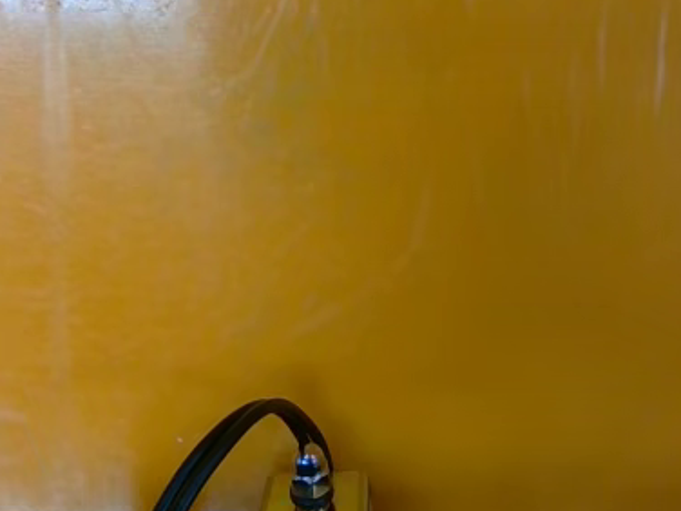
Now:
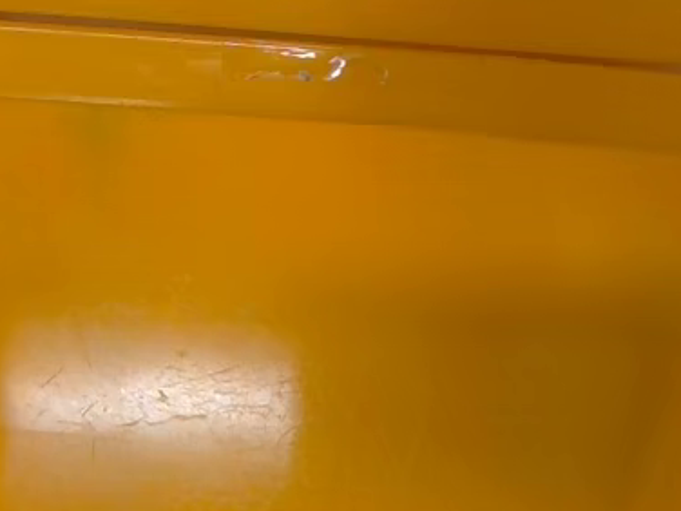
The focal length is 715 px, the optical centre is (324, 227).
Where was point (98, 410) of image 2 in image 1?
out of view
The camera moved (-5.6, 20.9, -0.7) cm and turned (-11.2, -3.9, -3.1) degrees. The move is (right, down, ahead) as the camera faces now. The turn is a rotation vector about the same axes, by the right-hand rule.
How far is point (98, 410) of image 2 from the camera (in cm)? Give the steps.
In image 1: out of view, so can't triangulate
Depth by eye ≈ 24.6 cm
